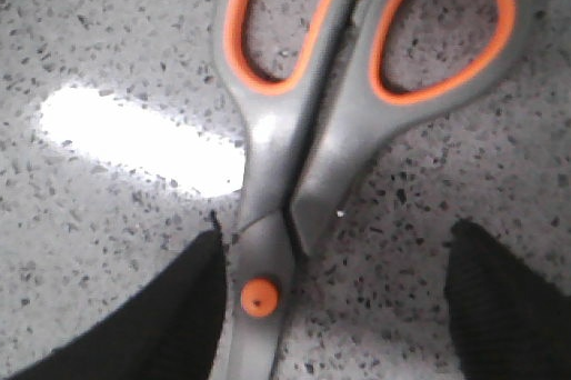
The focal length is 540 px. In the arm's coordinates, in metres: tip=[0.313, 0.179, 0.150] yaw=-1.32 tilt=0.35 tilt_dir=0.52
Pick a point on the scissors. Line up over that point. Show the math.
Scissors: at (299, 178)
Spot straight below the gripper: (356, 228)
Offset right in the image ≈ -0.013 m
Offset up in the image ≈ 0.016 m
Image right, in the arm's axes = (cos(yaw), sin(yaw)) = (cos(-1.32), sin(-1.32)) = (0.248, -0.969)
Image up, in the arm's axes = (-sin(yaw), cos(yaw)) = (0.969, 0.248)
Move = offset right · image right + offset up · image up = -0.013 · (0.248, -0.969) + 0.016 · (0.969, 0.248) = (0.012, 0.017) m
Goal = tip + move = (0.313, 0.179) + (0.012, 0.017) = (0.325, 0.196) m
Length of the move = √(0.012² + 0.017²) = 0.021 m
Lined up already (within 0.02 m)? 0.021 ≥ 0.02, so no
